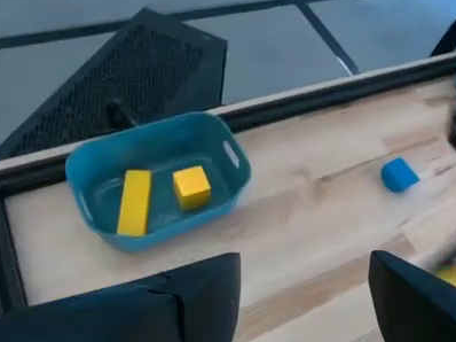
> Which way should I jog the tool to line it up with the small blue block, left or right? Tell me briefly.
Right!
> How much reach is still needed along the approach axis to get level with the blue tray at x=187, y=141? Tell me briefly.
Around 30.9 centimetres to go.
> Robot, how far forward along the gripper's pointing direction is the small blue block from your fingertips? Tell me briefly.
33.6 centimetres in the pointing direction.
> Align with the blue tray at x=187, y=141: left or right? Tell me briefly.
From what I can see, left.
